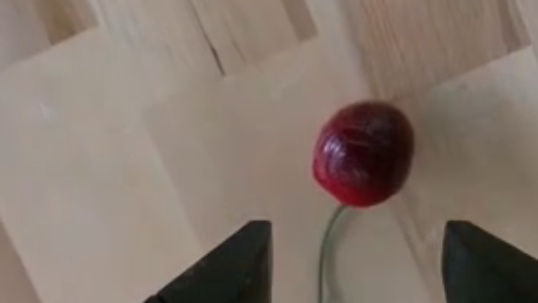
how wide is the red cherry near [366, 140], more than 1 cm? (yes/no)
yes

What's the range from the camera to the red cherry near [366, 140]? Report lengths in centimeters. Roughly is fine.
12 cm

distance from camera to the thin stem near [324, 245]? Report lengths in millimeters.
145 mm

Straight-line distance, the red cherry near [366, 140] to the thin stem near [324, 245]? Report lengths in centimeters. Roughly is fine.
4 cm

